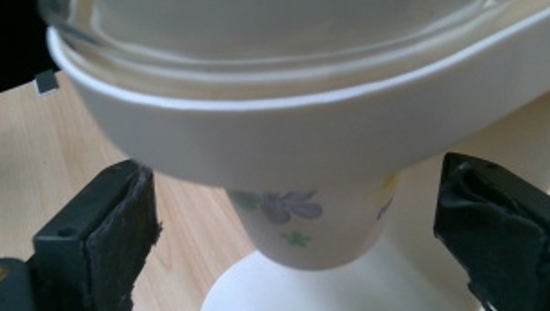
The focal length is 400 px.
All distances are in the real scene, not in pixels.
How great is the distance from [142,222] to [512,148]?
8.6 cm

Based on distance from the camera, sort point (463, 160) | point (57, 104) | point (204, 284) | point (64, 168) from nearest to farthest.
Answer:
point (463, 160), point (204, 284), point (64, 168), point (57, 104)

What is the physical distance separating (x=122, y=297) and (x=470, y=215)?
7.2 centimetres

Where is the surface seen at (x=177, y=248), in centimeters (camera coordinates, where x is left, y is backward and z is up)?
(6.3, -25.5, -6.0)

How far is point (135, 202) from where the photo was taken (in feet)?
0.27

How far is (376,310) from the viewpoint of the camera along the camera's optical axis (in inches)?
7.94

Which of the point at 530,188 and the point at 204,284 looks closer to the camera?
the point at 530,188

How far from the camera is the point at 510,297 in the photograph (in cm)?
7.5

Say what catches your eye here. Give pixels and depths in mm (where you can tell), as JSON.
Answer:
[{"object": "lowest cup", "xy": [306, 226], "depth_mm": 107}, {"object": "white ring", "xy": [334, 130]}]

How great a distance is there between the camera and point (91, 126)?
1.177ft

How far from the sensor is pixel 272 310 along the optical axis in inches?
8.23

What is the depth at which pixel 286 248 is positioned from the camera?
118mm

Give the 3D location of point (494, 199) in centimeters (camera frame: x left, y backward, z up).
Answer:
(-4.4, -8.0, -0.9)

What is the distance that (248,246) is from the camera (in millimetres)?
250

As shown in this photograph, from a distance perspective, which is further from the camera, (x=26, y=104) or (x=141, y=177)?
(x=26, y=104)

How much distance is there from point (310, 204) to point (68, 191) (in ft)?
0.87

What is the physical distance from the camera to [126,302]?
0.08 meters

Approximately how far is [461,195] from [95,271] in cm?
7.6
